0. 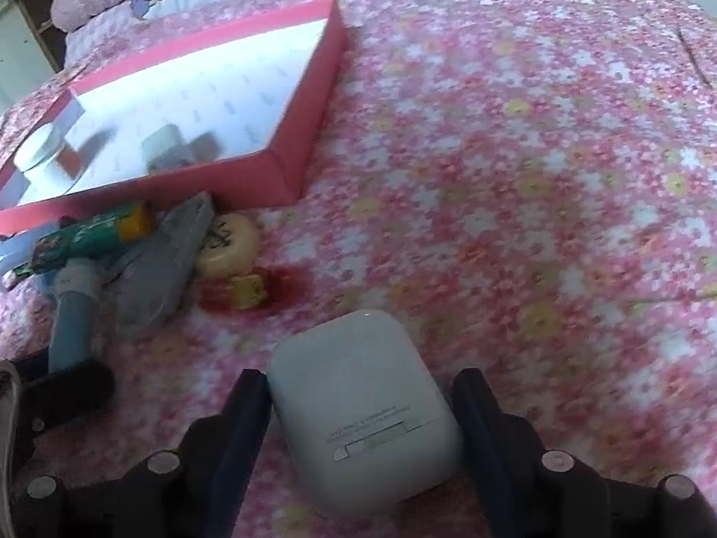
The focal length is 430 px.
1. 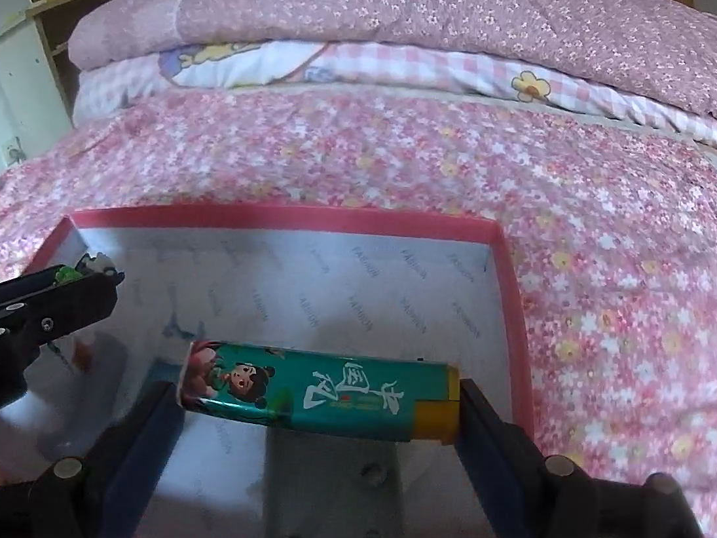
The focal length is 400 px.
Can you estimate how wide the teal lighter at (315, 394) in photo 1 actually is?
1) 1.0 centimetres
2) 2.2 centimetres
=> 2
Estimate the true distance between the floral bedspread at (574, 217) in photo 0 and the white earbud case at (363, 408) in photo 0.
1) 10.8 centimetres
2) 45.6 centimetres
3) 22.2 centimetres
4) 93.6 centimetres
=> 1
